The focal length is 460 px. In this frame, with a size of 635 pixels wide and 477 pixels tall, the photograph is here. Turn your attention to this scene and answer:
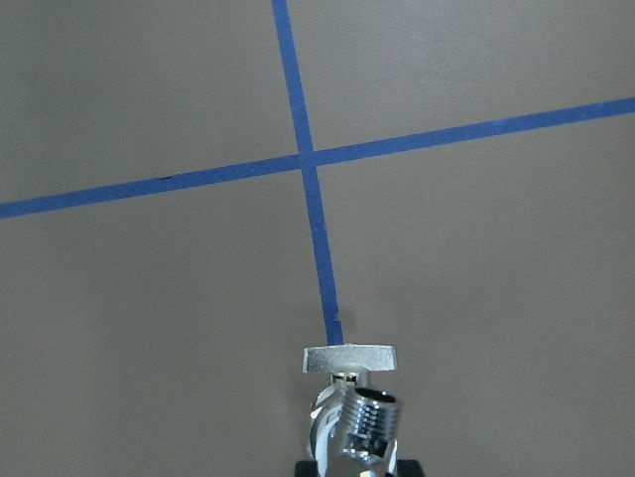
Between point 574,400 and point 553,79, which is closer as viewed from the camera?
point 574,400

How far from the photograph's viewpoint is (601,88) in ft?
0.965

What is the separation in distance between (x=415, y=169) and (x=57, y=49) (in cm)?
25.7

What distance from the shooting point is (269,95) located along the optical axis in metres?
0.303

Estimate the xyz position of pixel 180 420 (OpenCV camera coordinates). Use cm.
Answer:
(-8.6, 11.4, 28.5)

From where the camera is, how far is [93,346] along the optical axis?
291 mm

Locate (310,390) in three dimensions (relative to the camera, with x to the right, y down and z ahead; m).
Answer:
(-0.005, 0.095, 0.283)

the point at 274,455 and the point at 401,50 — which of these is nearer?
the point at 274,455

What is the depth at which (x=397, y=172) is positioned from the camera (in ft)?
0.966

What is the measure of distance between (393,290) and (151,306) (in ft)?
0.506

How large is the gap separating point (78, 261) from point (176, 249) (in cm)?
6.4

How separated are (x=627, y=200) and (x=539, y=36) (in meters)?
0.120

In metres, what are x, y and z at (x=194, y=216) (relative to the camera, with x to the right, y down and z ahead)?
(-0.080, -0.013, 0.297)

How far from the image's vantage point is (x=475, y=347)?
282 millimetres

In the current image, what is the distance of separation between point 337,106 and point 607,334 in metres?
0.220

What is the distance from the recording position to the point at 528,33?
300 mm

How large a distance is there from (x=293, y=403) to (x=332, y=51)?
0.751 ft

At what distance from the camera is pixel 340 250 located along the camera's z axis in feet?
0.955

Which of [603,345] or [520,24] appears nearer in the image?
[603,345]

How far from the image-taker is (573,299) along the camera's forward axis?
0.282 metres

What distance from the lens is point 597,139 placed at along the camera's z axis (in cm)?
29.1
